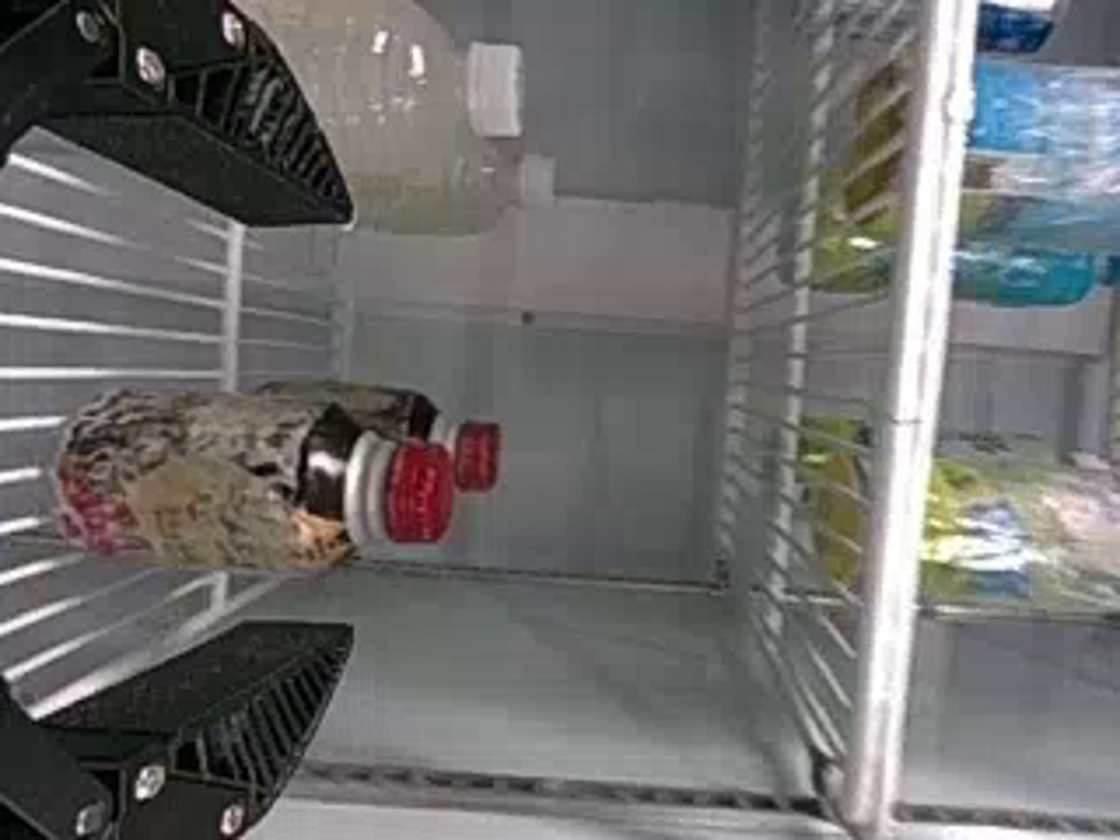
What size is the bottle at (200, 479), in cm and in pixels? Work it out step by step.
Actual span: about 13.3 cm
Opposite edges: (56, 474), (448, 488)
Apparent span = sqrt((448 - 56)^2 + (488 - 474)^2) = 392 px
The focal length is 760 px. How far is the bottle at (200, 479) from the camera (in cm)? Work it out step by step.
Depth = focal length * actual span / apparent span = 760 * 13.3 / 392 = 25.8 cm
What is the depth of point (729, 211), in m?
0.55
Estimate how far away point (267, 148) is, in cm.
16.0
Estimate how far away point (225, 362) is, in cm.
37.3
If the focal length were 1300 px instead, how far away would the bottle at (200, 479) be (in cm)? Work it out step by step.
Depth = focal length * actual span / apparent span = 1300 * 13.3 / 392 = 44.1 cm
